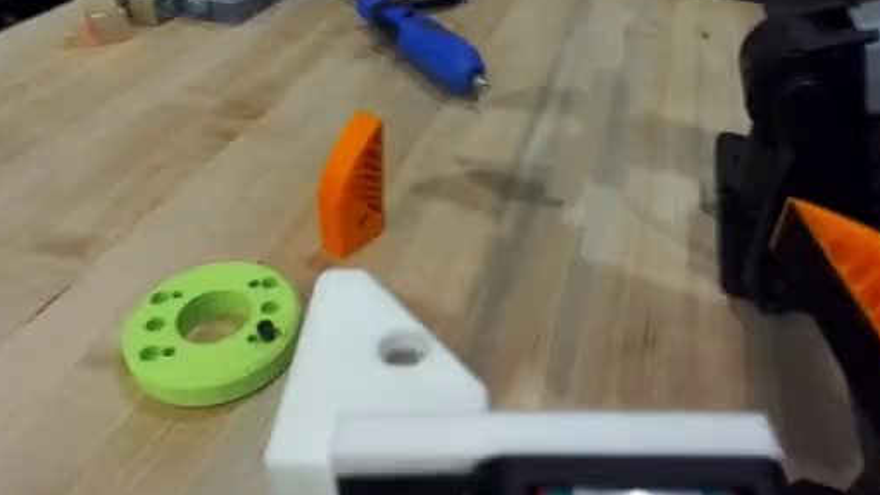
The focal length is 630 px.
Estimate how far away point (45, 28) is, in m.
0.634
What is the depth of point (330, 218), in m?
0.384
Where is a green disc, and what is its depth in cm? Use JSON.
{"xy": [209, 328], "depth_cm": 35.2}
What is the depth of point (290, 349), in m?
0.333
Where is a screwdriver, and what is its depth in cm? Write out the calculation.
Position in the image: (432, 49)
Endpoints: (407, 60), (437, 24)
Size in the image = √((437 − 407)² + (60 − 24)²) = 47 px
Real size ≈ 4.5 cm
Distance from the camera = focal length × real size ÷ size in the image = 630 × 4.5 ÷ 47 = 60.3 cm
